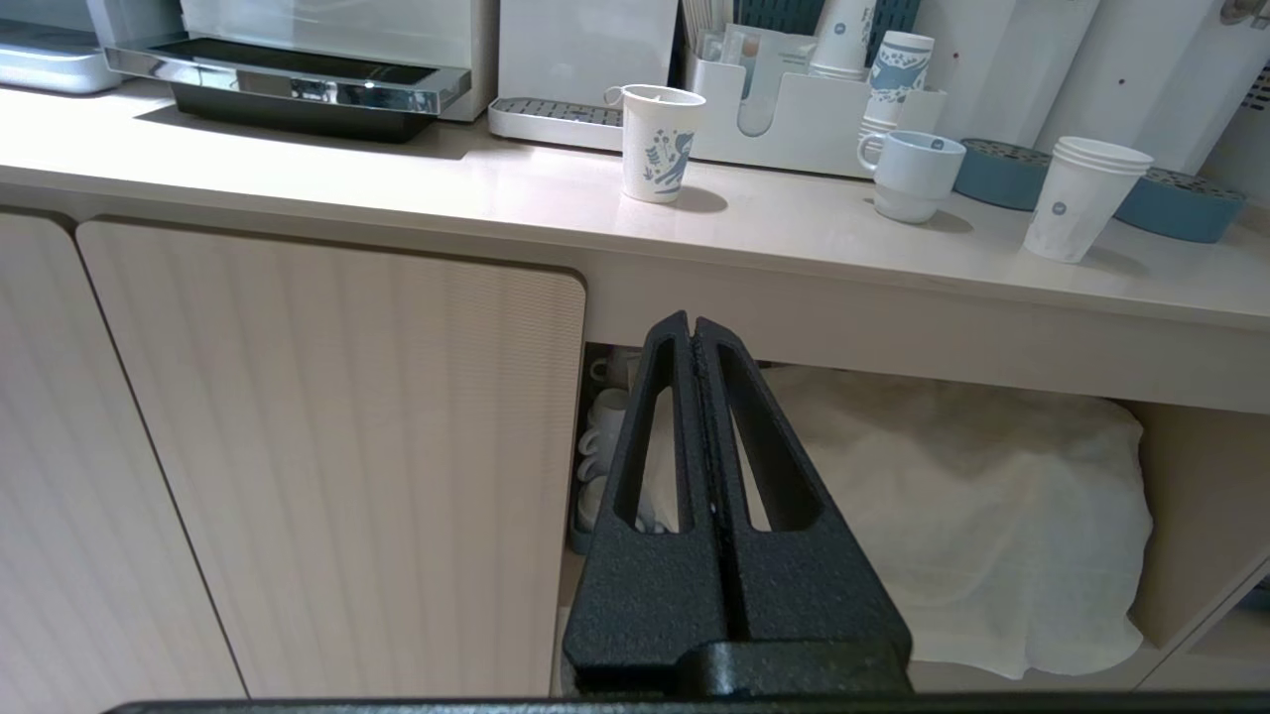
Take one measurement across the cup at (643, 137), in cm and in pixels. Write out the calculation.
True size ≈ 10.2 cm
Endpoints: (627, 194), (658, 86)
Apparent size = √((658 − 627)² + (194 − 86)²) = 112 px
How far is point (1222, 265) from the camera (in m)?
0.666
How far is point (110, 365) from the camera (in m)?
0.573
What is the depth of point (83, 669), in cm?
83.8
